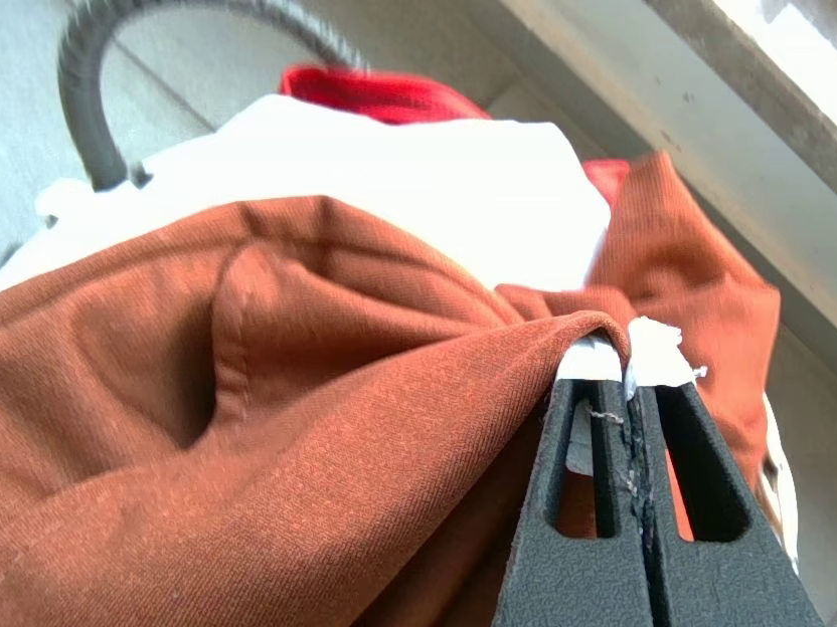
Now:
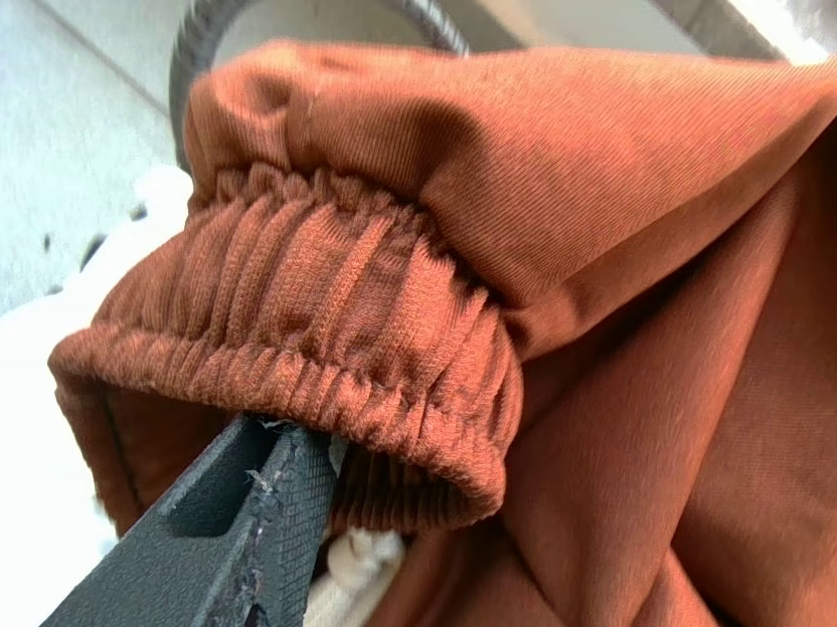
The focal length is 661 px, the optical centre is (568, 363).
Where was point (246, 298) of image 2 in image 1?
out of view
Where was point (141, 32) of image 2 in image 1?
out of view
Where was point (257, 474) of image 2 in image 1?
on the gripper
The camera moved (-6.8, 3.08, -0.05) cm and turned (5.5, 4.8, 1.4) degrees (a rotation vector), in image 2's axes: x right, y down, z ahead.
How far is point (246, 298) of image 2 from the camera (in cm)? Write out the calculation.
Same point in image 1: out of view, so can't triangulate
Depth by eye ≈ 9.0 cm
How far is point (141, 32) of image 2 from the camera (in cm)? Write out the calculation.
Same point in image 1: out of view, so can't triangulate
Depth by eye ≈ 57.0 cm
